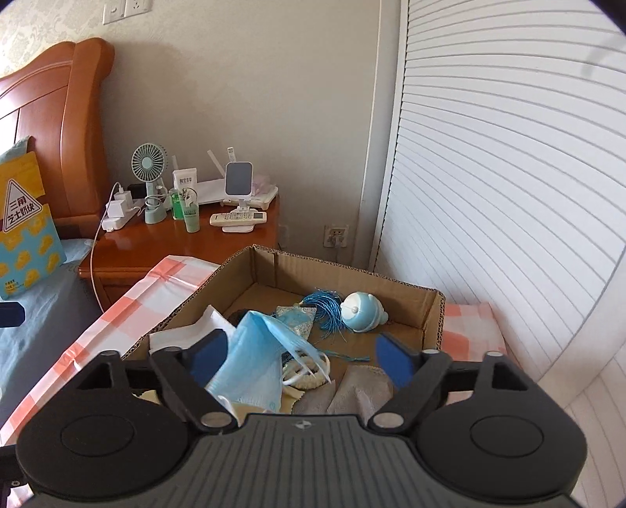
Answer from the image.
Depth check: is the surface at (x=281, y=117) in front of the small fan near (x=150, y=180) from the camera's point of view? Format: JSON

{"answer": false}

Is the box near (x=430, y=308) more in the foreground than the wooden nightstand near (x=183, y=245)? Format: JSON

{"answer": true}

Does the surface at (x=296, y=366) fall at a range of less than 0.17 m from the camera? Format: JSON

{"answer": false}

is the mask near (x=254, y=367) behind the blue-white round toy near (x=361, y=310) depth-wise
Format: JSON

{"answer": false}

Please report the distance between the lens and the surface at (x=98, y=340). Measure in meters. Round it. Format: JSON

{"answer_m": 0.31}

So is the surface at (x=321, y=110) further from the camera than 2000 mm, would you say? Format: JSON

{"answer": false}

